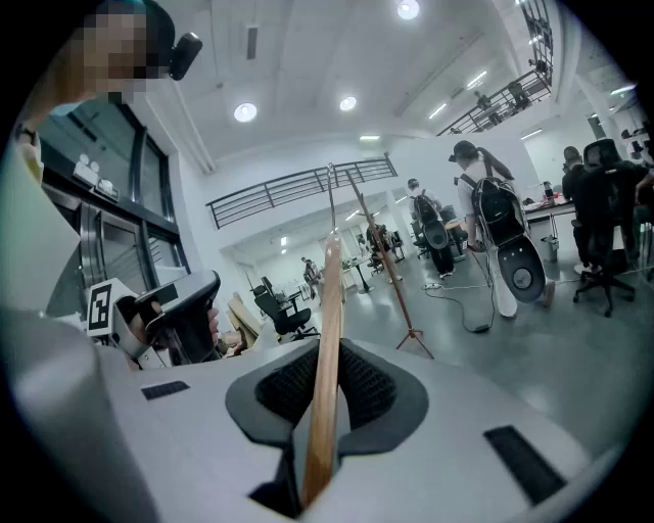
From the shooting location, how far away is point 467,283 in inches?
72.60

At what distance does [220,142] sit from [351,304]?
17.744 feet

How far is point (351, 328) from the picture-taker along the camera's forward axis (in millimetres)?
2303

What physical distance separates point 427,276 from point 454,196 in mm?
2823

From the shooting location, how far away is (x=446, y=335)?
1.235 meters

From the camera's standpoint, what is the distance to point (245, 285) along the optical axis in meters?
4.794

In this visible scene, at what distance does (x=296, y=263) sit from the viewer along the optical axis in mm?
8644

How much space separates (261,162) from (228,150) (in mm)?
1036

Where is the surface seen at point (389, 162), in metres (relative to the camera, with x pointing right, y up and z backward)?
(2.223, 3.879, -5.097)

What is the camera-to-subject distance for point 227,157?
11.552 ft

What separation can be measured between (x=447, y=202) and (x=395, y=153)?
2571 millimetres

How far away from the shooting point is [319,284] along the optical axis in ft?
15.894

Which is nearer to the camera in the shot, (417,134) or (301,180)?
(301,180)

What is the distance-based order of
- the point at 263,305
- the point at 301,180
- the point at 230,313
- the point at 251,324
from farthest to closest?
the point at 301,180 > the point at 251,324 > the point at 230,313 > the point at 263,305

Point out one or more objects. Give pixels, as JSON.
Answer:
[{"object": "thin pole", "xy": [386, 259]}]

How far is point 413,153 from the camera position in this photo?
13.391 feet

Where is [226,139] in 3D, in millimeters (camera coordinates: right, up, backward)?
(-2831, 3351, -2989)

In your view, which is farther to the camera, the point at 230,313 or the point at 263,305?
the point at 230,313
